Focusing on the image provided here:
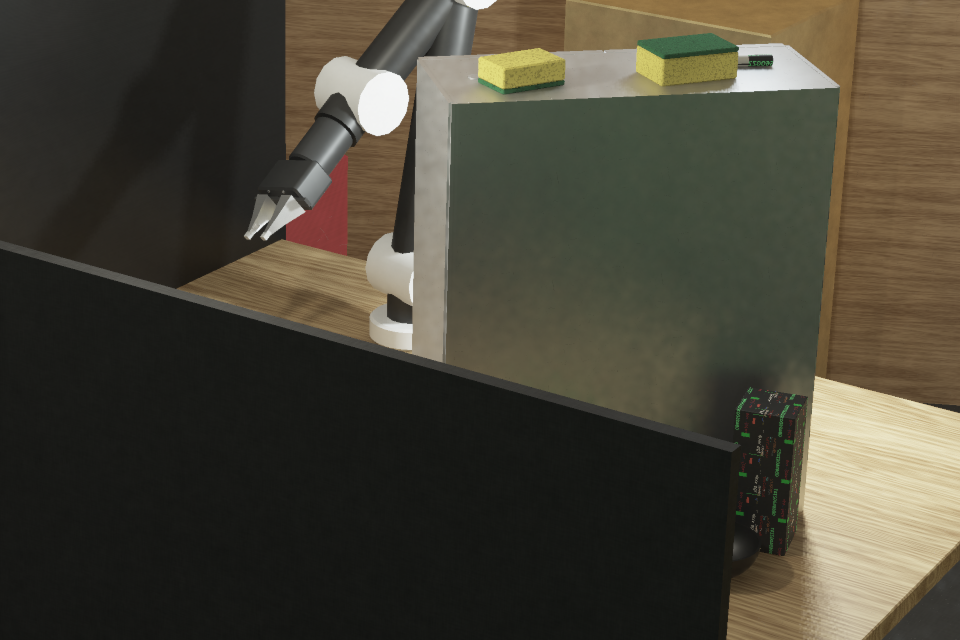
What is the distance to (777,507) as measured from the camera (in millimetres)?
3000

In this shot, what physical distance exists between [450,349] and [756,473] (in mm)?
413

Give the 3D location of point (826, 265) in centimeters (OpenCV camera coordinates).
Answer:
(74.4, -11.7, 517.5)

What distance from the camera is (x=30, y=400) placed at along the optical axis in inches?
112.17

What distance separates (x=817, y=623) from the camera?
286.5 centimetres

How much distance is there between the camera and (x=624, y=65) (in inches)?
117.54

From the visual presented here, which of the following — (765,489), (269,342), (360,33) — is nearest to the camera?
(269,342)

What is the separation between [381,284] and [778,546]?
851mm

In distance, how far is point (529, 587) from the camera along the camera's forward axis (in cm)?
252.7

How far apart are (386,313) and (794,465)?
860 mm

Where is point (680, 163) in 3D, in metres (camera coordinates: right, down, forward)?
(0.242, -0.189, 2.912)

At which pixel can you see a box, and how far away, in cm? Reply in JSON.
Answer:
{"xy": [770, 464], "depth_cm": 298.2}

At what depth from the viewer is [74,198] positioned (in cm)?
354.2

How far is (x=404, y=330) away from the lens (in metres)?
3.584

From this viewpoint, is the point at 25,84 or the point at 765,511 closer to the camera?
the point at 765,511

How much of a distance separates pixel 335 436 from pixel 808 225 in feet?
2.359

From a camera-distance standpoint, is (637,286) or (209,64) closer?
(637,286)

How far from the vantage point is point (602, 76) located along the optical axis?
9.641ft
